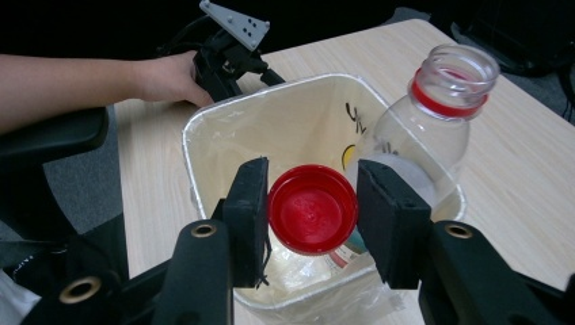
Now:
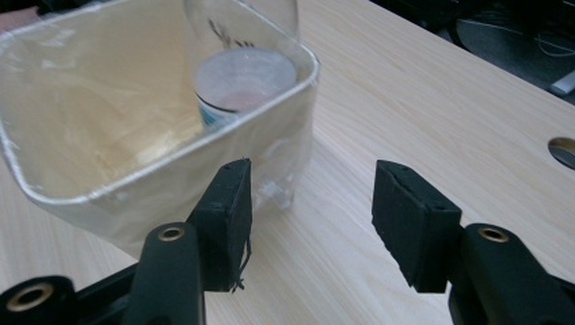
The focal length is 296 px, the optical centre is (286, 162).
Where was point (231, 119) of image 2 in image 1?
hidden
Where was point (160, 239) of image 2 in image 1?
on the gripper
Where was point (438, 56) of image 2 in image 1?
[559, 142]
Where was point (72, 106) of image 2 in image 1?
[221, 164]
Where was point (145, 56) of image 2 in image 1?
[285, 126]
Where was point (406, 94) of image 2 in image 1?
[515, 182]
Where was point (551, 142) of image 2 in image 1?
out of view
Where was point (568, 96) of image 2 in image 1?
out of view
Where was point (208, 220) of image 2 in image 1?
on the gripper
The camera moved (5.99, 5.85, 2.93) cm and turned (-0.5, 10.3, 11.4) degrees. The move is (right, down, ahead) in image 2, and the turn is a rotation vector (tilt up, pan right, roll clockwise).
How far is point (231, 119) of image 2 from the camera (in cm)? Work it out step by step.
Match in image 1: hidden, so can't triangulate
Estimated depth: about 14.0 cm
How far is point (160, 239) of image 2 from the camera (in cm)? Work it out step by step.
Match in image 1: it moves with the camera, so can't triangulate
Estimated depth: about 6.6 cm
